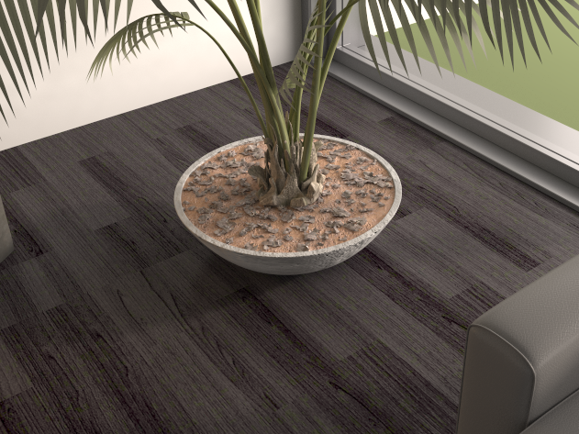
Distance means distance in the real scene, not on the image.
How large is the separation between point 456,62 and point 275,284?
159 cm

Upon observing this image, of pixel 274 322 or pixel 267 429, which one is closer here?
pixel 267 429

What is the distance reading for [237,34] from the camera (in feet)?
6.29

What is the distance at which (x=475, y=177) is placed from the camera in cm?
260

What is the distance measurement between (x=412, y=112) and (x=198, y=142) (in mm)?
781

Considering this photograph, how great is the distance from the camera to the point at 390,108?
301 centimetres

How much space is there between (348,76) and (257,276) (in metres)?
1.26

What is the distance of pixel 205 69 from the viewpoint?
10.4 ft

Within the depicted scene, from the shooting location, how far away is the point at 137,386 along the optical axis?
192 centimetres

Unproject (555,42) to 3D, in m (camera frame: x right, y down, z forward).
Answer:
(1.17, -0.77, 3.49)

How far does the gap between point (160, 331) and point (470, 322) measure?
777mm

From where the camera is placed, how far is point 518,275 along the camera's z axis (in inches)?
86.1

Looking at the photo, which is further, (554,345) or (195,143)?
(195,143)

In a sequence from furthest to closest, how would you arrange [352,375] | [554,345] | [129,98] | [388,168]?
[129,98] → [388,168] → [352,375] → [554,345]

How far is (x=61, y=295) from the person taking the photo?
220cm

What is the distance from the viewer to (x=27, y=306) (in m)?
2.16

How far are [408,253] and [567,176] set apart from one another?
63 cm

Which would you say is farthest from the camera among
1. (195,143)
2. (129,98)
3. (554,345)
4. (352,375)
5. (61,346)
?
(129,98)

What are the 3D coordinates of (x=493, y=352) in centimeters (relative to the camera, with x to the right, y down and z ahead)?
(31, 21, 125)

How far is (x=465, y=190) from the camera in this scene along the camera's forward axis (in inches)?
100

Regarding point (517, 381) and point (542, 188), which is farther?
point (542, 188)

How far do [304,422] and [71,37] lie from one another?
165cm

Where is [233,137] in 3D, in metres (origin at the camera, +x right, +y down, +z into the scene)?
(-0.20, -0.28, 2.87)
